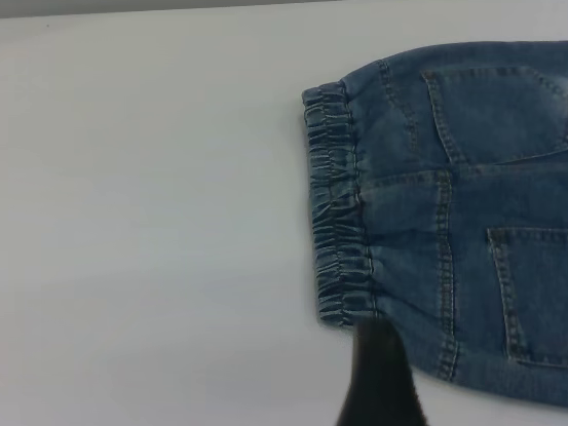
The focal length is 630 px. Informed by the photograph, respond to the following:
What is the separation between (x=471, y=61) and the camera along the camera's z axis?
62.9 centimetres

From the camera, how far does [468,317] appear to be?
1.515ft

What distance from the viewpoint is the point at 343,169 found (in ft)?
1.77

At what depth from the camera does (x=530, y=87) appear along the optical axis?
0.61m

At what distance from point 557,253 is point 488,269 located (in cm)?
5.8

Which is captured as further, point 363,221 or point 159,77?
point 159,77

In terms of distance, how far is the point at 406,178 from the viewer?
0.51 m

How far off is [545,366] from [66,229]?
0.38 meters

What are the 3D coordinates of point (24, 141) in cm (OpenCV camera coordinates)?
(-23.9, -6.6, 58.2)

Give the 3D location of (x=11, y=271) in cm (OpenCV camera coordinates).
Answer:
(-21.4, 4.6, 49.7)

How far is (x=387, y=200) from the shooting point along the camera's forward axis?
0.50 meters

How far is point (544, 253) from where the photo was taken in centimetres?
49.6

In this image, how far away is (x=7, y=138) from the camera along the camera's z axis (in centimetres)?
58.5

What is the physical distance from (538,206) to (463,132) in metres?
0.10

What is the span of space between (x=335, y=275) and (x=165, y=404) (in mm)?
154

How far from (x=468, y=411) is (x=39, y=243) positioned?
35.2 cm

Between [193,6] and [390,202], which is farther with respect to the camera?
[193,6]

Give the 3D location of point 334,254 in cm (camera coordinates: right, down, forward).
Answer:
(3.9, 3.2, 49.0)

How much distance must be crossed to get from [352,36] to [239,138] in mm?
187

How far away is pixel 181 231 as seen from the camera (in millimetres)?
517
